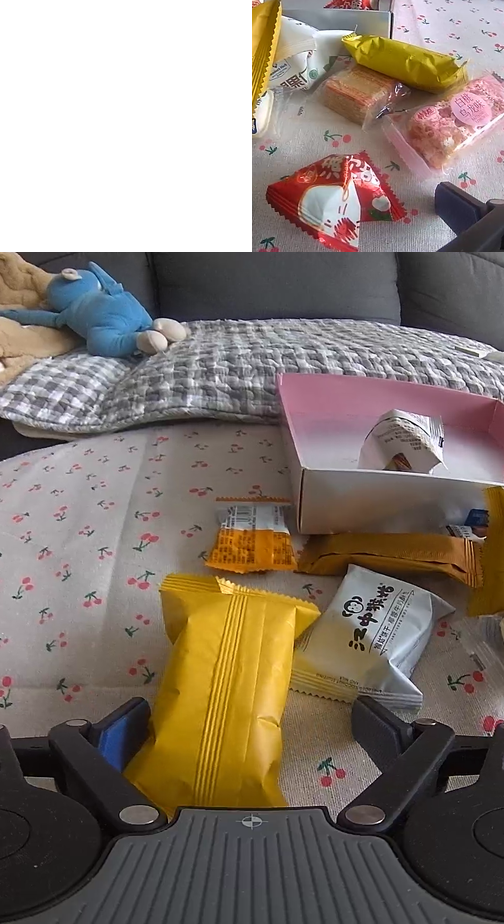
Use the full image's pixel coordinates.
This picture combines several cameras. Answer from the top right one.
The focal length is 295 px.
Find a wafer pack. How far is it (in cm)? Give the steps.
Location: (361, 94)
Edge pixels: (330, 77), (386, 107)
Span in pixels = √((386 − 330)² + (107 − 77)²) = 64 px
Actual span ≈ 4.4 cm
Distance = focal length × actual span / span in pixels = 295 × 4.4 / 64 = 20.3 cm
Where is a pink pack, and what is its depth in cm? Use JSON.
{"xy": [456, 121], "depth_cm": 16.2}
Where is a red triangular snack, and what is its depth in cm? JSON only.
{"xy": [335, 200], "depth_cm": 11.6}
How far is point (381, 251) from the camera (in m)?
0.133
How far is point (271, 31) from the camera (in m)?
0.148
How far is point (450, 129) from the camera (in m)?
0.158
